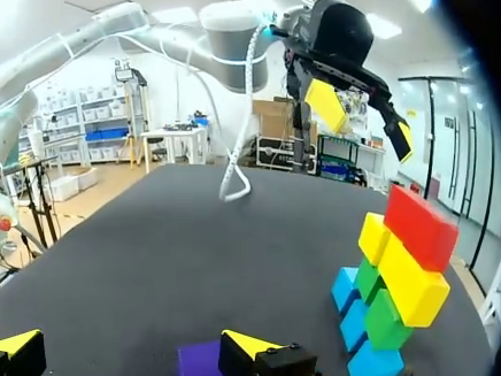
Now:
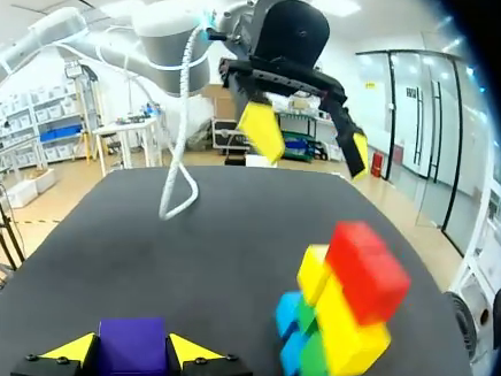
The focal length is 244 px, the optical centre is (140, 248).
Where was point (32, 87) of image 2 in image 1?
[82, 86]
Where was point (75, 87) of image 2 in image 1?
[124, 91]
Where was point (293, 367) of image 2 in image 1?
[355, 335]
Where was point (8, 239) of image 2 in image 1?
[46, 227]
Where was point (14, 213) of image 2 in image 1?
[54, 204]
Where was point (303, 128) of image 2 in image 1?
[345, 153]
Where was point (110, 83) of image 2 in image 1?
[160, 89]
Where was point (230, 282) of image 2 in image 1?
[287, 261]
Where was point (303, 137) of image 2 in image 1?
[345, 162]
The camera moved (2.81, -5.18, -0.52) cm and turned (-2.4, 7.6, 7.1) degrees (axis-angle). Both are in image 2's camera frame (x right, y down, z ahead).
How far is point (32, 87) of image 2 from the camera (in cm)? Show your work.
Match in image 1: (82, 86)
Lens distortion: too large to triangulate
Depth by eye ≈ 358.8 cm
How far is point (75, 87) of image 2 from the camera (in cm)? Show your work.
Match in image 1: (124, 91)
Lens distortion: too large to triangulate
Depth by eye ≈ 344.2 cm
